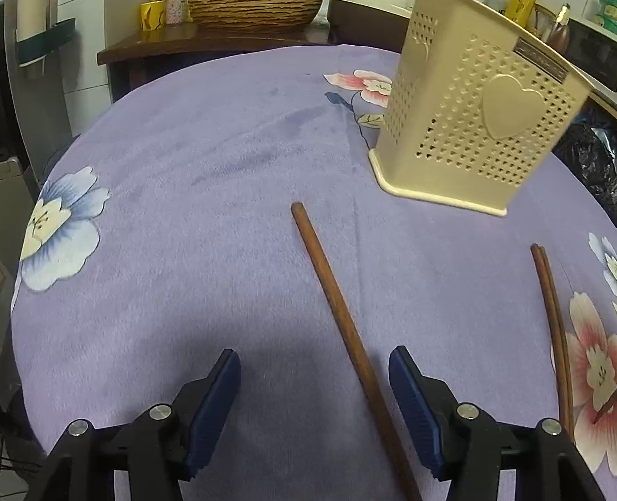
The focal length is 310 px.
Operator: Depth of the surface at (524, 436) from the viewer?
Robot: Roughly 5.8 cm
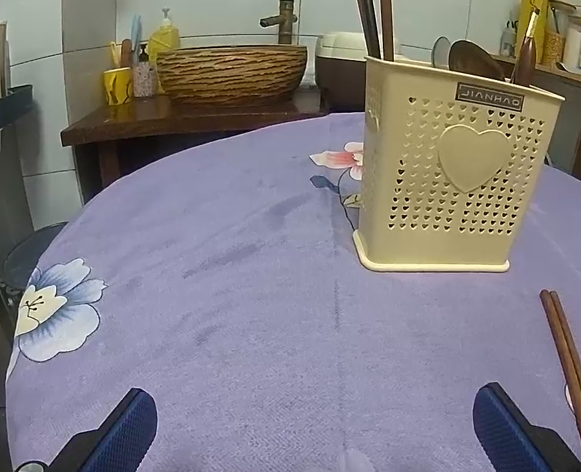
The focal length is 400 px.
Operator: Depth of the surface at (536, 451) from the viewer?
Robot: Roughly 6.6 cm
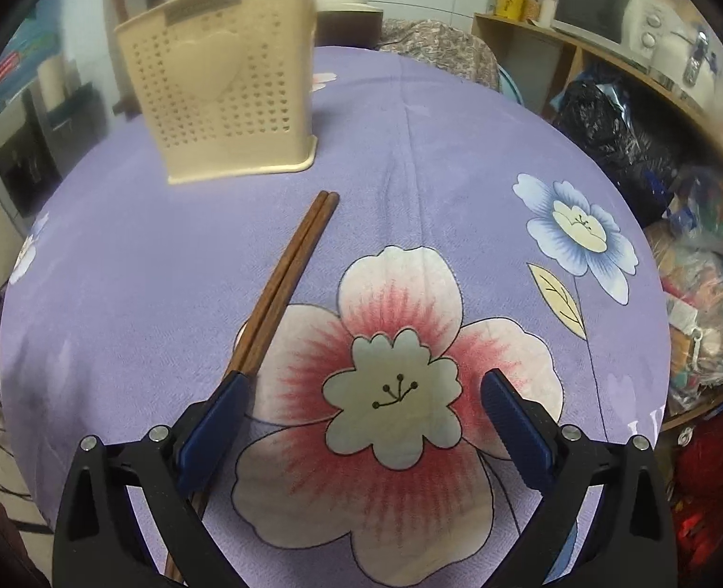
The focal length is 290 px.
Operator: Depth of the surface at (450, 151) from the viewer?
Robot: Roughly 23.3 cm
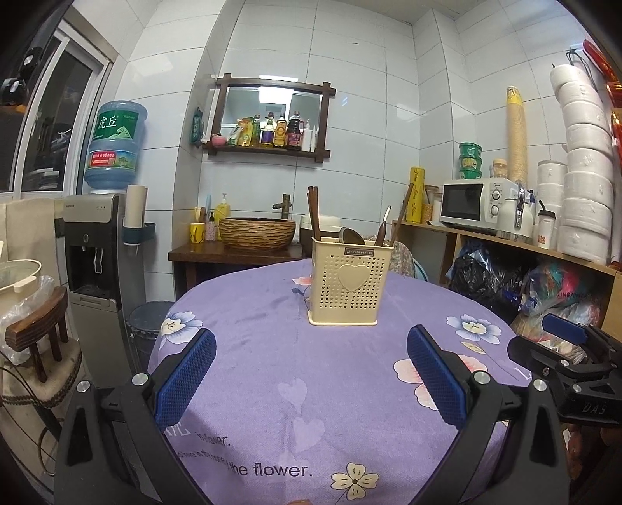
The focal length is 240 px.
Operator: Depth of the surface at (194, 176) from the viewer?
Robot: Roughly 117.0 cm
